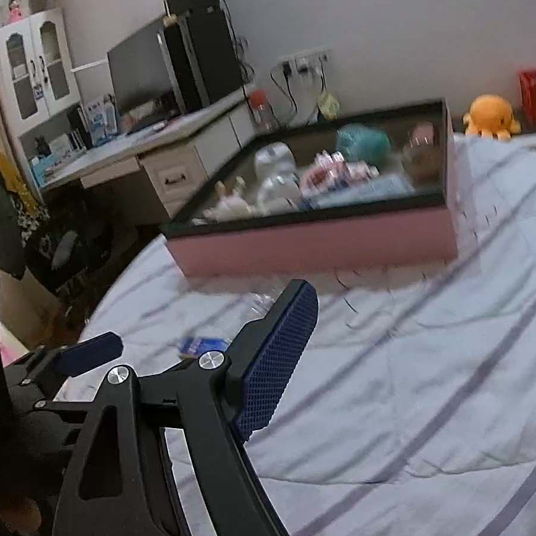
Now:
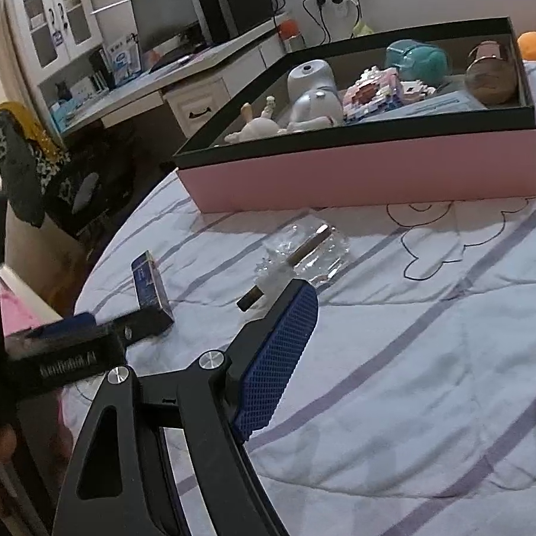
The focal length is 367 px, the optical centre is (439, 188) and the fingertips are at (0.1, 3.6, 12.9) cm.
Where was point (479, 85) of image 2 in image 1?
[414, 163]
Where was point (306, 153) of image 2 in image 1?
[270, 228]
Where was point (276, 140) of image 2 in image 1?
[246, 221]
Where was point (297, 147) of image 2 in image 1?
[263, 224]
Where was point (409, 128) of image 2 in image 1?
[352, 209]
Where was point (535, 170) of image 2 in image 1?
[451, 239]
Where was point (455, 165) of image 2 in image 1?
[386, 238]
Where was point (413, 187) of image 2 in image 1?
[356, 255]
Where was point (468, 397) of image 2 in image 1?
[390, 410]
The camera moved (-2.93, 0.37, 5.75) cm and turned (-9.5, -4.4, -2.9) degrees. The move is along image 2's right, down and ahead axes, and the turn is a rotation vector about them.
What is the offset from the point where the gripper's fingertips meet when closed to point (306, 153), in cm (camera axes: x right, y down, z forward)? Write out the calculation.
Same point in image 1: (270, 228)
Lens distortion: too large to triangulate
Depth ≈ 22.1 cm
Right of the camera ≈ -8.4 cm
Down from the camera ≈ -2.3 cm
From the fingertips = (right, down, depth) − fingertips = (-8.4, -2.3, 22.1) − (0.1, 3.6, 12.9) = (-8.5, -5.9, 9.2) cm
Between the fingers? no
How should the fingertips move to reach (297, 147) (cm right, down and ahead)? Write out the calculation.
Same point in image 1: (263, 224)
Lens distortion: too large to triangulate
Depth ≈ 22.0 cm
Right of the camera ≈ -9.0 cm
Down from the camera ≈ -2.7 cm
From the fingertips = (right, down, depth) − fingertips = (-9.0, -2.7, 22.0) − (0.1, 3.6, 12.9) = (-9.1, -6.3, 9.1) cm
Between the fingers? no
